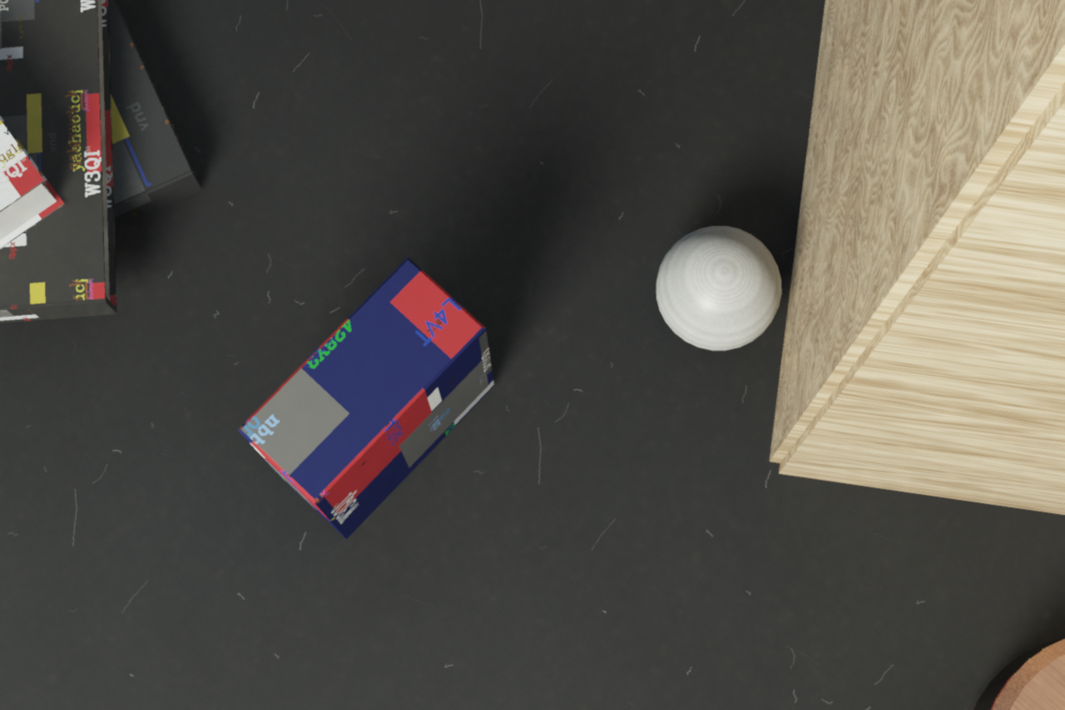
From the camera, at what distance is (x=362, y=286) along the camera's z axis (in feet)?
2.013

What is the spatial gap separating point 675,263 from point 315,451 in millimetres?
134

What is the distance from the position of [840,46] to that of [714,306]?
0.287 feet

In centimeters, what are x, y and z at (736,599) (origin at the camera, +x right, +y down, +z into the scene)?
(6.5, 7.8, 59.0)

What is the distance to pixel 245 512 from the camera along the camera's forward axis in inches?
23.52

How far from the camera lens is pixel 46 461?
1.974 ft

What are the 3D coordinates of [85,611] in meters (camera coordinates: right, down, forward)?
(-0.142, 0.082, 0.591)

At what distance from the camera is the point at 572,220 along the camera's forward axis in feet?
2.027

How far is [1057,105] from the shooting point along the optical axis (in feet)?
0.884

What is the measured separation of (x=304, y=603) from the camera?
0.591 m

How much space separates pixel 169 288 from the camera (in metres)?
0.614

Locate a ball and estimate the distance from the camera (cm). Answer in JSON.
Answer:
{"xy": [718, 288], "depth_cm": 57.2}

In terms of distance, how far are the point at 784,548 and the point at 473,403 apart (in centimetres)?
11.0

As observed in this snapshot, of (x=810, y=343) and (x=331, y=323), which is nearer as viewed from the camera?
(x=810, y=343)

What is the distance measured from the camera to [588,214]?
24.33 inches

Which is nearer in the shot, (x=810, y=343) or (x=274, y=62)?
(x=810, y=343)

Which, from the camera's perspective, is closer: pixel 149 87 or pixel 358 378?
pixel 358 378

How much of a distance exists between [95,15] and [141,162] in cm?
4.9
